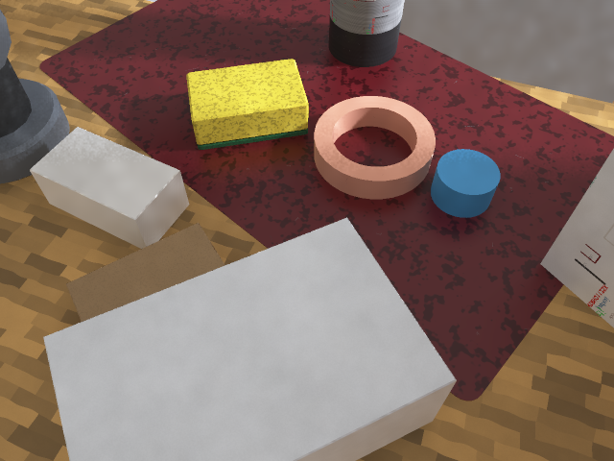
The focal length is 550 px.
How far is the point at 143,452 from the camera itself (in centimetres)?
28.3

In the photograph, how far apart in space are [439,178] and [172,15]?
0.395 m

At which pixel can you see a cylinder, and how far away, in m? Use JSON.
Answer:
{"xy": [464, 182], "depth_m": 0.452}

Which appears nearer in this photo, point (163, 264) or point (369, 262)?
point (369, 262)

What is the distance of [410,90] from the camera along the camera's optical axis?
1.859ft

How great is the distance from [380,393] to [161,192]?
0.234m

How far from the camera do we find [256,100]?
50.0 centimetres

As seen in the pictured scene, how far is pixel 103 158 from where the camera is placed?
44.8 centimetres

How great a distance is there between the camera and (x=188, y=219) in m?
0.468

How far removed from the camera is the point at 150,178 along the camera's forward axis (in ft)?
1.430

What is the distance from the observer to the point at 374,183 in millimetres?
464

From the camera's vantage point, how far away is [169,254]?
0.404 meters

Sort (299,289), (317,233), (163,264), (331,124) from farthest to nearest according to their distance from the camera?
(331,124) > (163,264) > (317,233) > (299,289)

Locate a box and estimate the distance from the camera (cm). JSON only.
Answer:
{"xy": [252, 363], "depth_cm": 31.3}

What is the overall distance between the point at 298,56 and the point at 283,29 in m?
0.054

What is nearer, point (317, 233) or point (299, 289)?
point (299, 289)

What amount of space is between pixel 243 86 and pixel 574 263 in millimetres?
319

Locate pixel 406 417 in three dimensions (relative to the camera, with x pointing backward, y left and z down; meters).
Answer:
(-0.321, -0.058, 0.109)

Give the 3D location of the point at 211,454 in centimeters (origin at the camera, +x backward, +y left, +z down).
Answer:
(-28.3, 5.0, 11.6)
